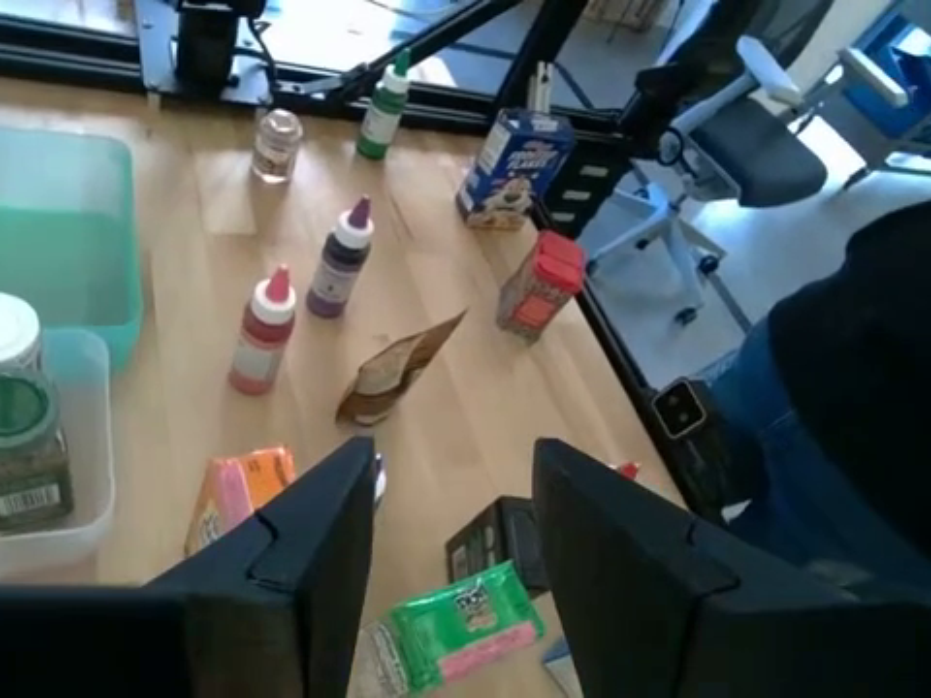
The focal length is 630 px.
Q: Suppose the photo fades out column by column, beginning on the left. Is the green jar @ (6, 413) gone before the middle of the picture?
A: Yes
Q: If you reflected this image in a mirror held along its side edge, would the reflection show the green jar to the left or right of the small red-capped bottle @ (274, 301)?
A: Right
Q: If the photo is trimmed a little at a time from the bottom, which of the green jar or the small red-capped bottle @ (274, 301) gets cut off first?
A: The green jar
